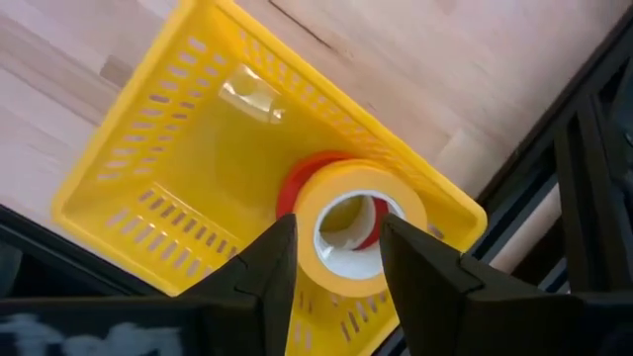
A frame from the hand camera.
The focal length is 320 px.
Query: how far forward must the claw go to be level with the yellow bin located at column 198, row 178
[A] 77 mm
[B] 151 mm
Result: [A]
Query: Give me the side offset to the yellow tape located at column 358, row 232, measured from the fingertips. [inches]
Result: 0.5 in right.
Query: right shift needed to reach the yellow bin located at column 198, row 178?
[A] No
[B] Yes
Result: [A]
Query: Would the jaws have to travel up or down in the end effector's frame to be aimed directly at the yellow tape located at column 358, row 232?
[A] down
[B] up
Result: [A]
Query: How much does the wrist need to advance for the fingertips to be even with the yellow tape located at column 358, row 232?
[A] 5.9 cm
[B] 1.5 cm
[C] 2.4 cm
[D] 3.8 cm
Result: [A]
